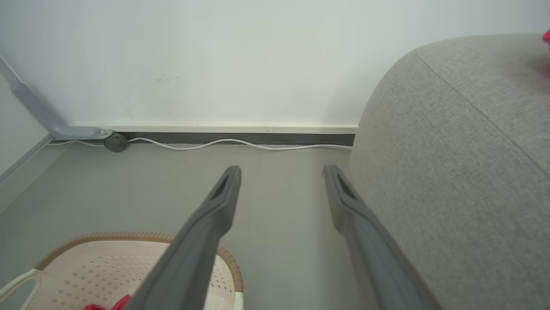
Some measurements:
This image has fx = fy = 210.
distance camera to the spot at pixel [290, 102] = 484 millimetres
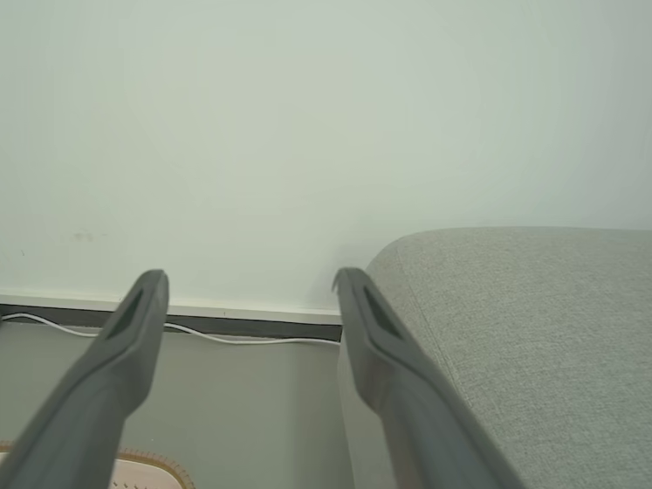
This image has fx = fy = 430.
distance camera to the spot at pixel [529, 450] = 263 millimetres
